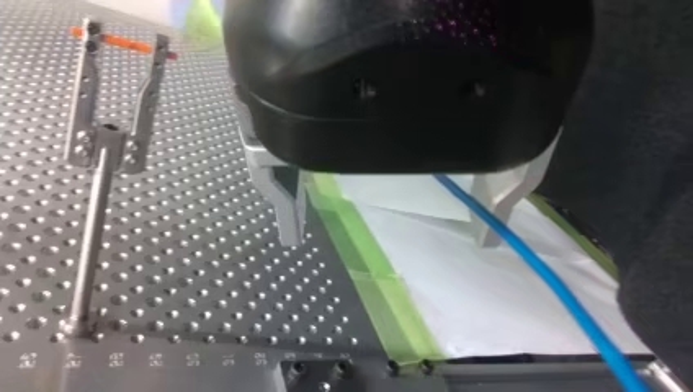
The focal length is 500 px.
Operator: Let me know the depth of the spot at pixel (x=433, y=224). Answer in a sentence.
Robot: Measured from the camera, the spot at pixel (x=433, y=224) is 56.1 cm away.
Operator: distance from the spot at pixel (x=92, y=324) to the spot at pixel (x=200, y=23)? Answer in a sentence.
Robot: Taking depth into account, the spot at pixel (x=92, y=324) and the spot at pixel (x=200, y=23) are 66.8 cm apart.
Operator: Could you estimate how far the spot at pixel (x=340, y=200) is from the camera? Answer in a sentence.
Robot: The depth at the spot at pixel (x=340, y=200) is 51.8 cm.
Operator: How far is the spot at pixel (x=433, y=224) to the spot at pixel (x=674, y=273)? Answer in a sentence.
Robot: The estimated distance from the spot at pixel (x=674, y=273) to the spot at pixel (x=433, y=224) is 25.1 cm.
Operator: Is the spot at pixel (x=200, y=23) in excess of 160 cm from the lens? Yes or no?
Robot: no
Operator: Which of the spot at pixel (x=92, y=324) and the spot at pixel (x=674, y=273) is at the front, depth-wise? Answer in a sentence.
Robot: In the depth comparison of the spot at pixel (x=92, y=324) and the spot at pixel (x=674, y=273), the closer one is the spot at pixel (x=92, y=324).
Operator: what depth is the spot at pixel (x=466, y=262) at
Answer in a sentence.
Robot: The estimated depth of the spot at pixel (x=466, y=262) from the camera is 51.5 cm.
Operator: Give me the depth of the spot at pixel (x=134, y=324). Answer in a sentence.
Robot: The spot at pixel (x=134, y=324) lies at roughly 28.7 cm from the camera.
